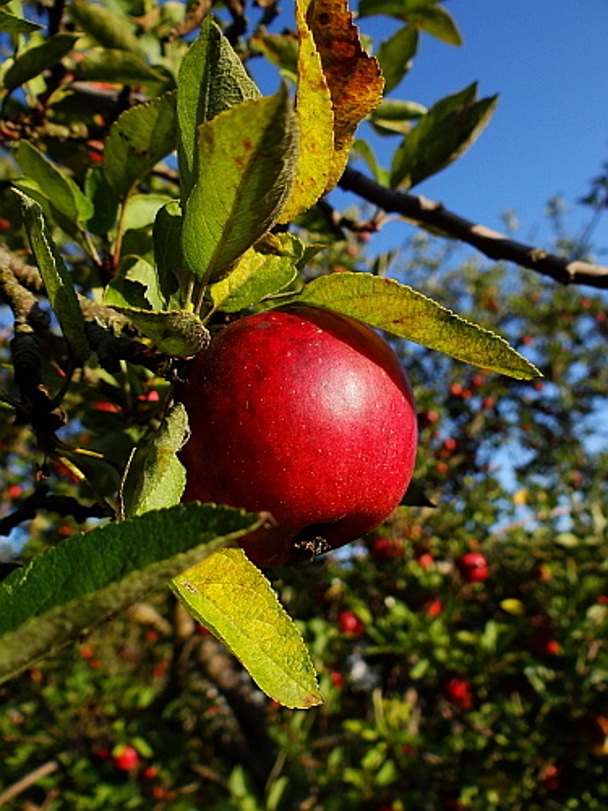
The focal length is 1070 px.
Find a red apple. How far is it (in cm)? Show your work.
Pixel: (300, 429)
Opposite edges: (268, 312), (336, 545)
Size in pixels = √((336 - 268)² + (545 - 312)²) = 243 px
Real size ≈ 6.7 cm
Depth = focal length × real size / size in pixels = 1070 × 6.7 / 243 = 29.5 cm
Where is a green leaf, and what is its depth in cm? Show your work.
Pixel: (414, 318)
Opposite edges: (310, 283), (537, 370)
Size in pixels = √((537 - 310)² + (370 - 283)²) = 243 px
Real size ≈ 6.4 cm
Depth = focal length × real size / size in pixels = 1070 × 6.4 / 243 = 28.2 cm
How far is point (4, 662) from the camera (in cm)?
19.3
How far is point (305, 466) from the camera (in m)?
0.29
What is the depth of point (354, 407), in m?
0.30
